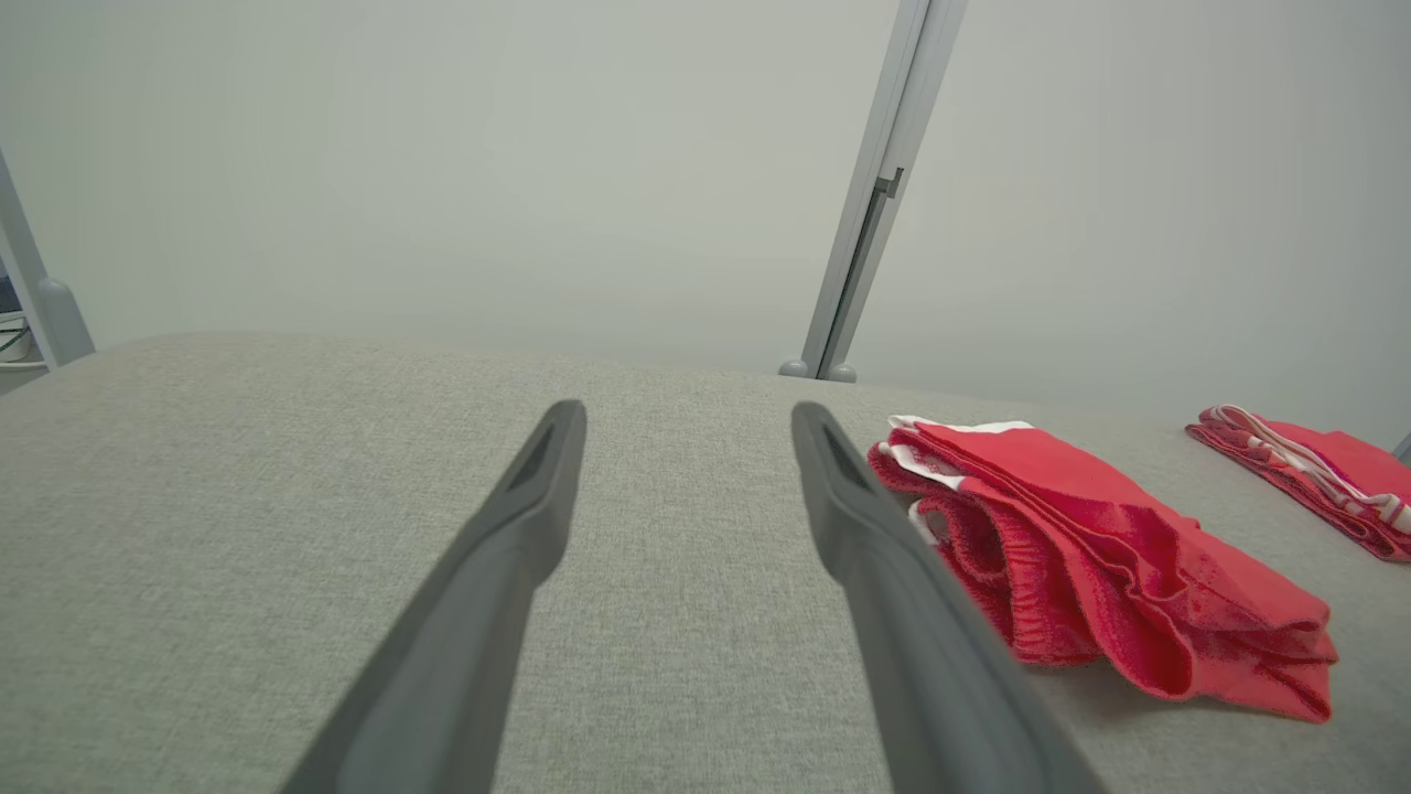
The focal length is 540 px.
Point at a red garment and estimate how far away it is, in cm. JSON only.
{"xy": [1099, 577], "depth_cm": 20.2}
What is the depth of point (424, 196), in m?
0.624
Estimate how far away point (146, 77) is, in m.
0.547
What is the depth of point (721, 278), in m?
0.687
